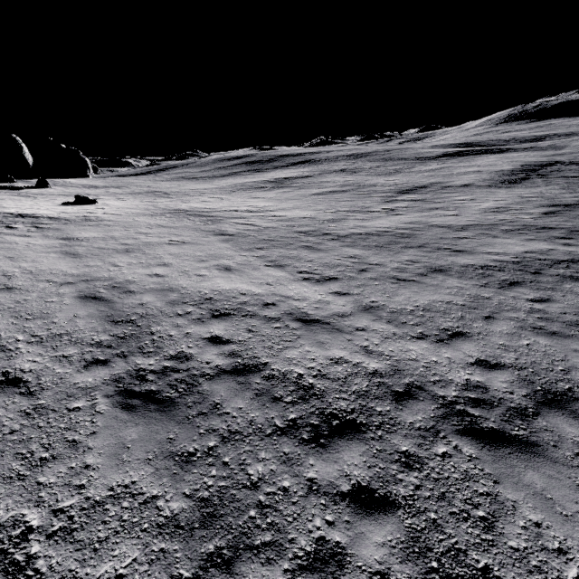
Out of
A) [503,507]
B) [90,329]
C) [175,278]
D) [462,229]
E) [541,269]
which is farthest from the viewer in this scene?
[462,229]

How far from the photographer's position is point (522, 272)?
10.0m

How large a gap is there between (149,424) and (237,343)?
238 cm

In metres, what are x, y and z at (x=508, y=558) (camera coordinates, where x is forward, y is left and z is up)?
(3.30, -2.50, -3.07)

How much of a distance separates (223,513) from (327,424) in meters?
1.93

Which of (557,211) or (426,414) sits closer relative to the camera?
(426,414)

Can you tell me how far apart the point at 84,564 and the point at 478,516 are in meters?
4.63

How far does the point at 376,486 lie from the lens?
13.0 feet

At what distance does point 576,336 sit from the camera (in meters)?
6.89

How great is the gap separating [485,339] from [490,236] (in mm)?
9002

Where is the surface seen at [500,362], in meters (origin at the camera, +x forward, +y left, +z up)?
(6.23, -4.55, -1.57)

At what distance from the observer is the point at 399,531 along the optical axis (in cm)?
352

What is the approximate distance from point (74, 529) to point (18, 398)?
2669 millimetres

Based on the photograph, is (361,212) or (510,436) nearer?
(510,436)

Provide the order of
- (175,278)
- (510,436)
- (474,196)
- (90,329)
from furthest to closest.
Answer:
(474,196) > (175,278) > (90,329) > (510,436)

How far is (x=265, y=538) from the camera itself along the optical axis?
3412mm

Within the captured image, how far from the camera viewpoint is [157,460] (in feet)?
13.6

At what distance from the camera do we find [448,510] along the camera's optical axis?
3.73m

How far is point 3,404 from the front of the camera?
468 cm

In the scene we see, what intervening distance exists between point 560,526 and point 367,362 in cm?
336

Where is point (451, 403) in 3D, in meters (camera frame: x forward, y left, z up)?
(5.24, -2.94, -2.07)

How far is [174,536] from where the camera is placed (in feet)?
11.1

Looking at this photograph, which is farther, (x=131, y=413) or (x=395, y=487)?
(x=131, y=413)
